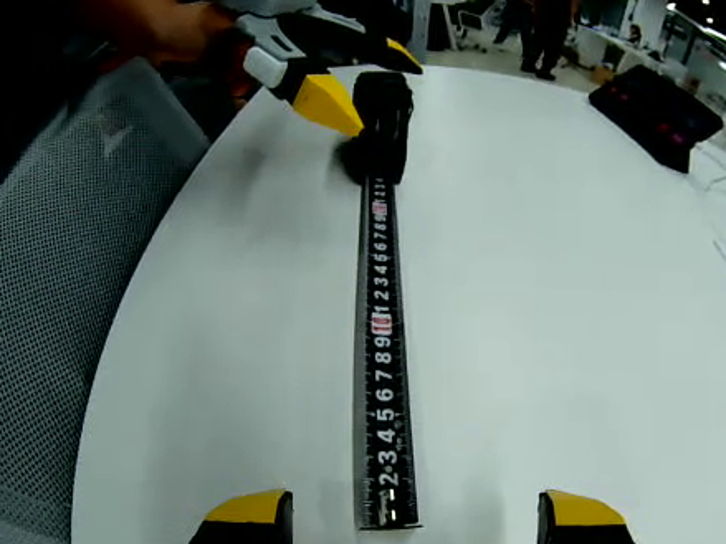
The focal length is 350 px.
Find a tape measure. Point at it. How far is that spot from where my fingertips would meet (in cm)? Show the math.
Where the fingertips would meet: pixel (425, 483), depth ≈ 12.5 cm
Tape measure: pixel (387, 503), depth ≈ 13.4 cm
Ahead = object depth − fingertip depth = 13.4 − 12.5 = 0.9 cm
Right of the fingertips ≈ -1.6 cm
Down from the fingertips ≈ 1.4 cm
Straight-line distance = √(ahead² + right² + down²) = √(0.9² + (-1.6)² + 1.4²) = 2.3 cm
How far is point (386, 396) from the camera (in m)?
0.17
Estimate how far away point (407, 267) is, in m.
0.22
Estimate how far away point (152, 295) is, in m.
0.20
